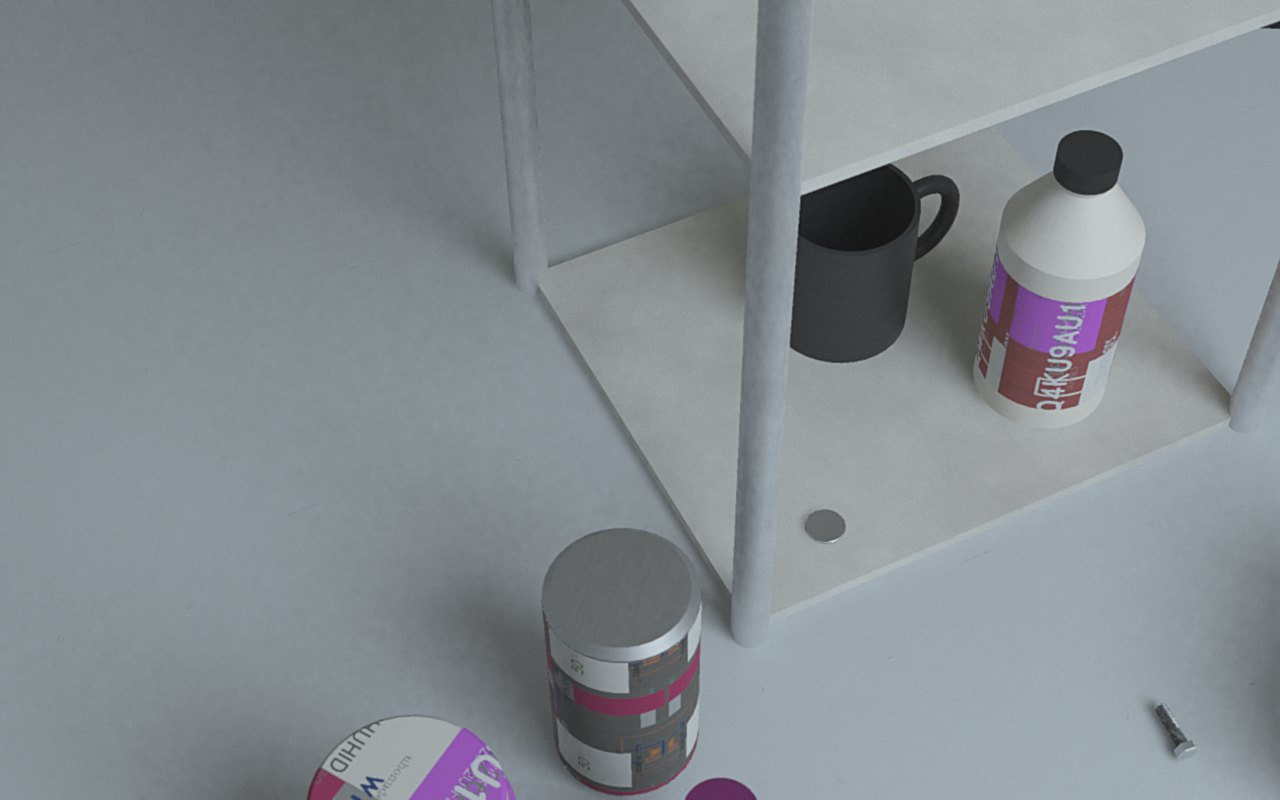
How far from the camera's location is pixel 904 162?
1129mm

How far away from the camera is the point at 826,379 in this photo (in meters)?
1.03

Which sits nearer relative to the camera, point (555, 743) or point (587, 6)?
point (555, 743)

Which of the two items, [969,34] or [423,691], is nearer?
[969,34]

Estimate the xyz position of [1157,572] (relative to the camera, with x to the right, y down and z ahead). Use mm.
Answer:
(252, 84, 957)

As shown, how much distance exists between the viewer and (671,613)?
801 millimetres

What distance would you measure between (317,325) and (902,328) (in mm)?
315

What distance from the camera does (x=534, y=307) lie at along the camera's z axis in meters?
1.07

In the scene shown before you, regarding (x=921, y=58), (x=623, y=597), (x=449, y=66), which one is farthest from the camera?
(x=449, y=66)

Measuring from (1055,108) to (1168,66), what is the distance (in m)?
0.08

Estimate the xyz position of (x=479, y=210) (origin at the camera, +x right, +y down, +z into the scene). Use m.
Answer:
(-0.091, -0.108, 1.118)

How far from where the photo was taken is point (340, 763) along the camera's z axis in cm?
75.0

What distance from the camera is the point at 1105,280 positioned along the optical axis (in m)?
0.92

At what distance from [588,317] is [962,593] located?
253mm

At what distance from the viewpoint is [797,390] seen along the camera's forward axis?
102.3 centimetres

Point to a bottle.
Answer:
(1059, 287)

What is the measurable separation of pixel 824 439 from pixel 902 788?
0.20m

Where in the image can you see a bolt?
(1176, 733)

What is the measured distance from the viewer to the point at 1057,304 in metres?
0.93
